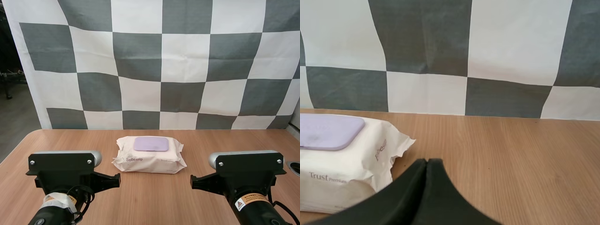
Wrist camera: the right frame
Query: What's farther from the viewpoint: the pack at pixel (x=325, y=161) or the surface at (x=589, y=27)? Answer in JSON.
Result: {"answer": "surface at (x=589, y=27)"}
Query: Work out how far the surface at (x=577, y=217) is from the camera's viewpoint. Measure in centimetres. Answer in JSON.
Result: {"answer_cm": 24.8}
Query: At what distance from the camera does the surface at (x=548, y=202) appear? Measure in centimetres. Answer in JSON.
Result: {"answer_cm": 26.3}
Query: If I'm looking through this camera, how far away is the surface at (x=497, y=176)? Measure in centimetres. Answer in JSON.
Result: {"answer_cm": 29.4}
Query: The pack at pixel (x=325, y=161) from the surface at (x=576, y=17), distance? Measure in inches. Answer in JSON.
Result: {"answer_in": 15.9}
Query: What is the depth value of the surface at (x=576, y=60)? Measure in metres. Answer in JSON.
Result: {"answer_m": 0.384}
